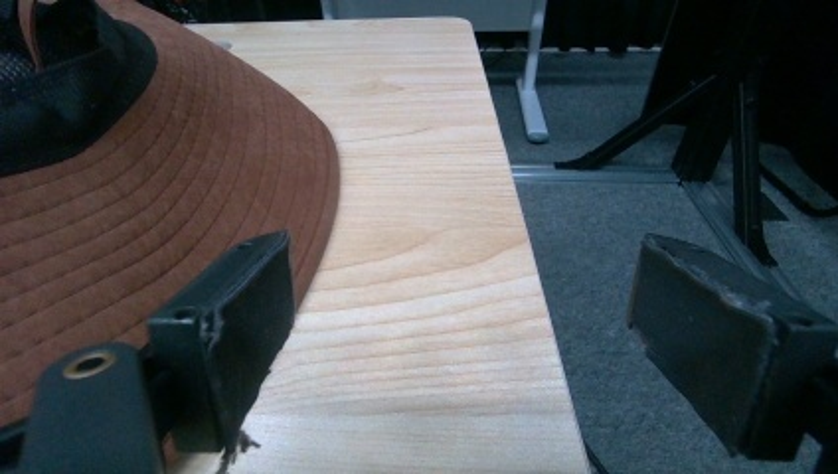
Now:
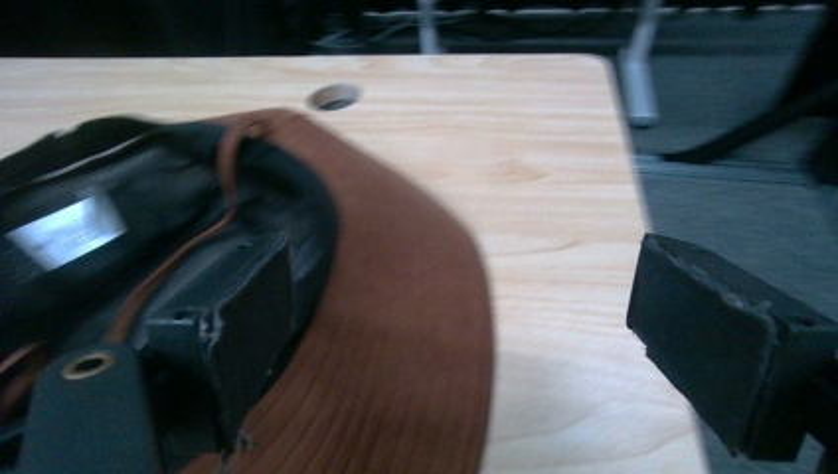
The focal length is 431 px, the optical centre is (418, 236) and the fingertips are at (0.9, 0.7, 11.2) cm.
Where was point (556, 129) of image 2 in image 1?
[420, 60]
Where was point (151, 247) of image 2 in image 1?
out of view
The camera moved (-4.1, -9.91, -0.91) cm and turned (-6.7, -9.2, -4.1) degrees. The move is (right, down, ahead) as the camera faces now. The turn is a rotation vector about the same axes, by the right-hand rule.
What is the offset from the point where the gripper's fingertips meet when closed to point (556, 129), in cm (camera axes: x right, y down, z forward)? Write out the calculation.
In image 1: (420, 60)
Lens distortion: small
With the camera's turn undone = (420, 60) rotated by (6.7, 9.2, 4.1) degrees = (508, -2)
Parallax in y = -2 - 129 = -131 px
Pixels from centre = -2 - 236 = -238 px
Depth = (focal length × move down - pixels from centre × move ahead) / parallax = (431 × (-9.91) - (-238) × (-0.91)) / (-131) = (-4271.21 - 216.58) / (-131) = -4487.79 / (-131) = 34.3 cm
Right of the camera = (x - centre x) × depth / focal length = (556 - 418) × 34.3 / 431 = 11.0 cm
Down from the camera = (y - centre y) × depth / focal length = (129 - 236) × 34.3 / 431 = -8.5 cm
Offset = (right, down, depth) - fingertips = (11.0, -8.5, 34.3) - (0.9, 0.7, 11.2) = (10.1, -9.2, 23.1) cm
Would closing now pinch that exact spot? no
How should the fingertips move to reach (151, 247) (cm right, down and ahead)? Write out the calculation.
In image 1: out of view, so can't triangulate
Estimated depth ≈ 24.6 cm
Right of the camera ≈ -15.4 cm
Down from the camera ≈ 0.6 cm
Offset = (right, down, depth) - fingertips = (-15.4, 0.6, 24.6) - (0.9, 0.7, 11.2) = (-16.3, -0.1, 13.4) cm
Would closing now pinch that exact spot? no
